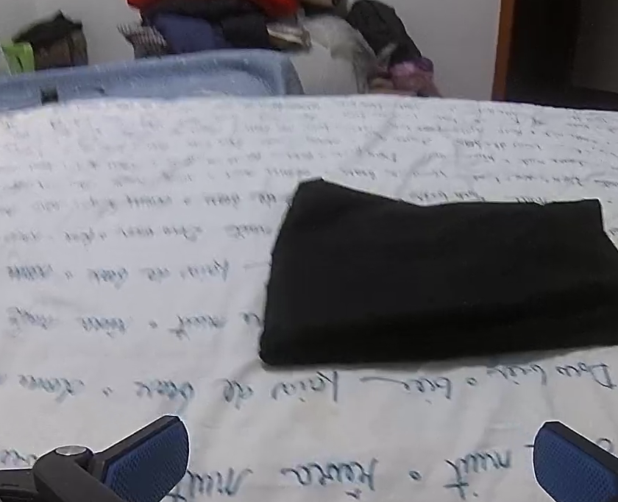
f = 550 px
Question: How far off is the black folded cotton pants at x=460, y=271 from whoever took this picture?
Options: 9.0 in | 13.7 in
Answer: 13.7 in

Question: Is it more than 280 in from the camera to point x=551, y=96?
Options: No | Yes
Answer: No

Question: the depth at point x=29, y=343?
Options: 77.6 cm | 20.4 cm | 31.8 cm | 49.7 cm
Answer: 31.8 cm

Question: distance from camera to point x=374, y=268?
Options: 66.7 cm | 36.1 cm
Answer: 36.1 cm

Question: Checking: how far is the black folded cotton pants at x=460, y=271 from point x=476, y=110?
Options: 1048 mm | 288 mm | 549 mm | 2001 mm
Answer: 549 mm

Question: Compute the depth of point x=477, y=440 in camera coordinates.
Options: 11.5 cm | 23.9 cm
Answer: 23.9 cm

